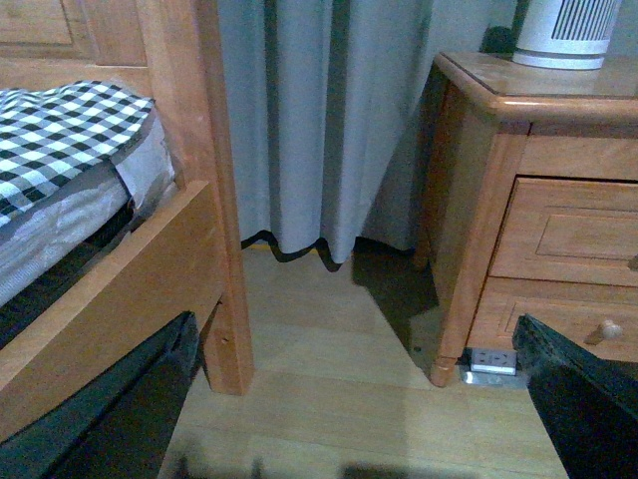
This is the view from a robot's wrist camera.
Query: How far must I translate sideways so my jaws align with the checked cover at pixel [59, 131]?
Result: 21.8 cm to the left to line up with the checked cover at pixel [59, 131].
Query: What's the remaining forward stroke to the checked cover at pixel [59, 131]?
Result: About 24.5 cm.
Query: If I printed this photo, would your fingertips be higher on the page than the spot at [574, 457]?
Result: Yes.
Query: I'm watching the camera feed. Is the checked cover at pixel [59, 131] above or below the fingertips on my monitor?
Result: In the photo, the checked cover at pixel [59, 131] is above the fingertips.
